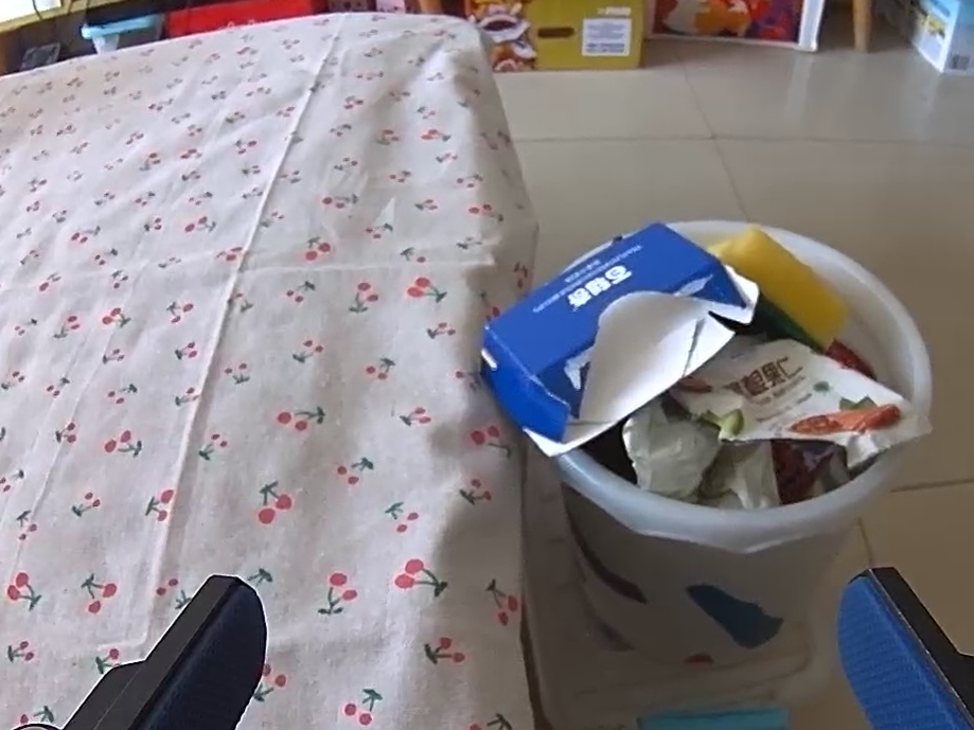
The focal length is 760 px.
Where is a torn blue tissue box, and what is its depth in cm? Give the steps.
Position in the image: (611, 324)
Edge pixels: (502, 406), (717, 259)
Size in pixels = √((717 - 502)² + (406 - 259)²) = 260 px
Real size ≈ 10.4 cm
Distance from the camera = focal length × real size / size in pixels = 760 × 10.4 / 260 = 30.4 cm
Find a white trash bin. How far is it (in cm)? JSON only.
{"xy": [727, 573], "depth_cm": 32.0}
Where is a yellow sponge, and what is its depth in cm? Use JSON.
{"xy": [785, 287], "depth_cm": 32.3}
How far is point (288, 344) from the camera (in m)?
0.319
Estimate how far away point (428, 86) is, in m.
0.495
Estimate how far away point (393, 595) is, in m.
0.234
